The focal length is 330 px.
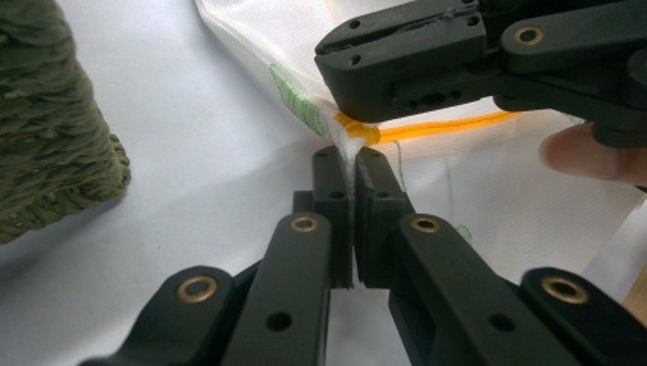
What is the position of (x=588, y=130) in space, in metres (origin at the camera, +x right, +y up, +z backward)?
(0.070, 0.014, -0.087)

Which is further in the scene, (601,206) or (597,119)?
(601,206)

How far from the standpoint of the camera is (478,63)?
0.075 metres

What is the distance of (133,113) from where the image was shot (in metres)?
0.107

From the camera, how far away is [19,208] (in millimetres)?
75

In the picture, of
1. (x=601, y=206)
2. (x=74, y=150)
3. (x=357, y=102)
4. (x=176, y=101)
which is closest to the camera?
(x=74, y=150)

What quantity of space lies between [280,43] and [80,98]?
0.289 ft

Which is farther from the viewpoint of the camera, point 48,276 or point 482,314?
point 48,276

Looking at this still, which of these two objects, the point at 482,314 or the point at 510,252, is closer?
the point at 482,314

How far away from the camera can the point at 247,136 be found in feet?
0.386

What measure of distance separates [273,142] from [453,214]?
0.075 metres

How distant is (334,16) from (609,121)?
11.6 cm

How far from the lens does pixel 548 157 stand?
9.5cm

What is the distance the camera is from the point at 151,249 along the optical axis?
0.306 feet

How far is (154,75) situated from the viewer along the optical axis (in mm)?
114

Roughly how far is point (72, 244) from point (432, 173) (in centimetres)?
12.0

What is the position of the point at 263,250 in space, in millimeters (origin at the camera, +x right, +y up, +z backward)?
(-19, -21, -104)

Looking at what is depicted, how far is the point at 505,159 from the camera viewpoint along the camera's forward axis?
0.150m

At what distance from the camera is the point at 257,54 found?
11.7 centimetres

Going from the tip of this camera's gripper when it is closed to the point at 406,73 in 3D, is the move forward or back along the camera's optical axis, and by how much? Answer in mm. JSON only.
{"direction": "back", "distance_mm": 28}

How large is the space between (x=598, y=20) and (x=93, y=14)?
0.146 meters

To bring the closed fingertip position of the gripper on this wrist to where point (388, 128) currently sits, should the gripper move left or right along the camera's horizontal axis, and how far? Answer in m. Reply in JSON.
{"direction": "right", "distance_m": 0.020}

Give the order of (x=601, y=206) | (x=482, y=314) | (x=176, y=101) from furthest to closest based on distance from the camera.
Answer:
1. (x=601, y=206)
2. (x=176, y=101)
3. (x=482, y=314)

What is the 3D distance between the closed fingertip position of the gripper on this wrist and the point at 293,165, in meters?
0.020

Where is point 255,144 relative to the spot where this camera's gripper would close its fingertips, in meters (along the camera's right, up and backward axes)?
(-0.029, 0.009, -0.010)

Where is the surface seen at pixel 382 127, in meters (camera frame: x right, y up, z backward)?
(0.022, 0.021, -0.126)

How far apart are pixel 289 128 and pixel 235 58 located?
0.033 meters
